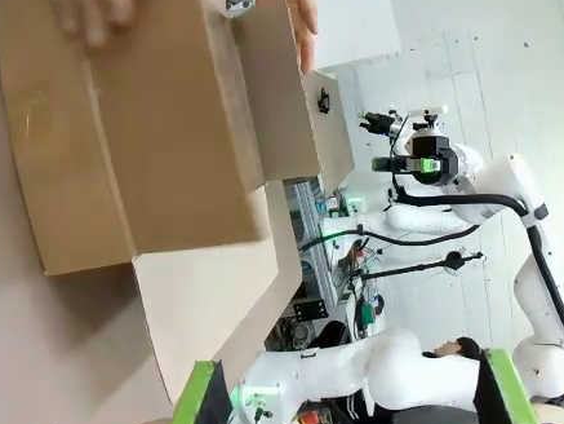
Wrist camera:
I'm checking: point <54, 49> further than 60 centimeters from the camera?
No.
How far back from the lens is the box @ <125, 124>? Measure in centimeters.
31.5
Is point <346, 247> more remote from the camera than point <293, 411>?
Yes.
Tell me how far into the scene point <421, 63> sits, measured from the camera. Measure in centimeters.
326.8
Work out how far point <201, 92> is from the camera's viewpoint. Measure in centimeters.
29.6
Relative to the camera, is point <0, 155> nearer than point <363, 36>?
Yes.
